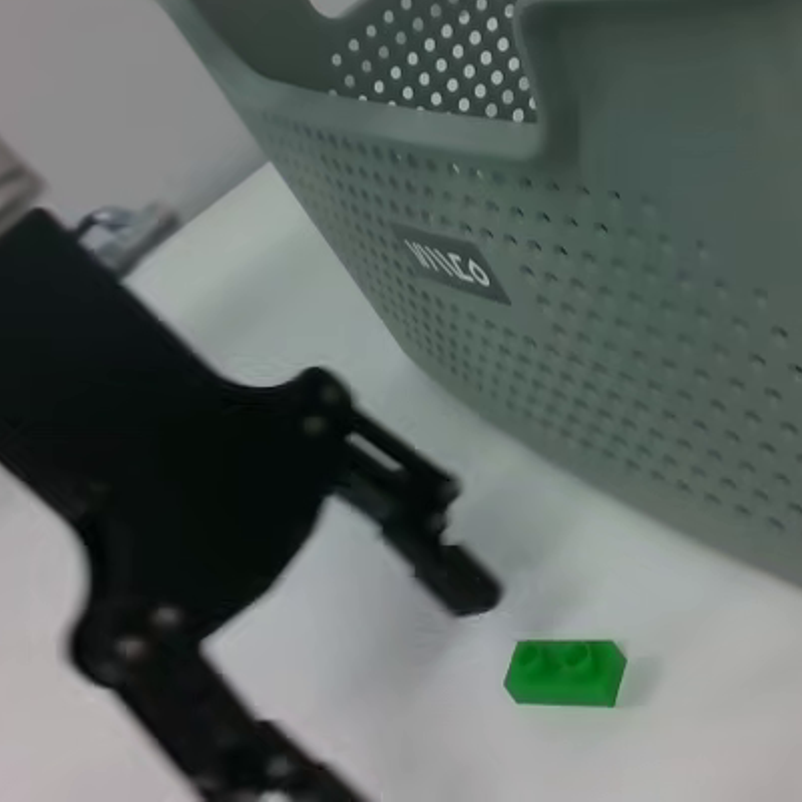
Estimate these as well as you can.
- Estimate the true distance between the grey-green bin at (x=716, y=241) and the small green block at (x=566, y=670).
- Straight line: 15.4 cm.
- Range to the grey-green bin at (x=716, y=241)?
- Its depth is about 23.2 cm.
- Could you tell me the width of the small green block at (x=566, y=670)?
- About 1.8 cm across.
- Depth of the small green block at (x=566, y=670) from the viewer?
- 33.8 cm or so.
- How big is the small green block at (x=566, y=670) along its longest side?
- Maybe 3.3 cm.
